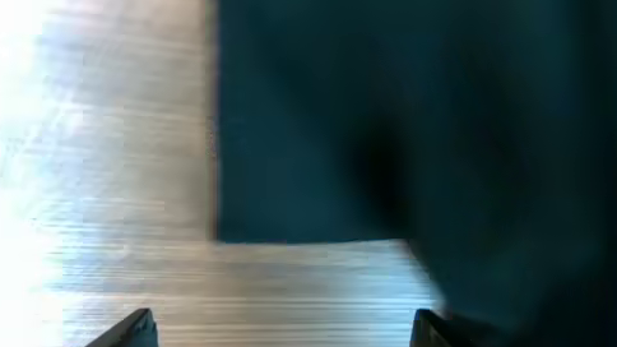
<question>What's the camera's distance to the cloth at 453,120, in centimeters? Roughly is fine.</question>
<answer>15cm</answer>
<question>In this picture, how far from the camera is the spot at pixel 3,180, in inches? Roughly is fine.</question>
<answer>5in</answer>
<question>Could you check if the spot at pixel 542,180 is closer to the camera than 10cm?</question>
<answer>nope</answer>
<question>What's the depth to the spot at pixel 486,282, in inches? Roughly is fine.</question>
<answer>7in</answer>
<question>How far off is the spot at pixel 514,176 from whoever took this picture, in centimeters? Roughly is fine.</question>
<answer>17cm</answer>
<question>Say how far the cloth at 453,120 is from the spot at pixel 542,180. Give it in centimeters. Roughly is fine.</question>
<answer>5cm</answer>
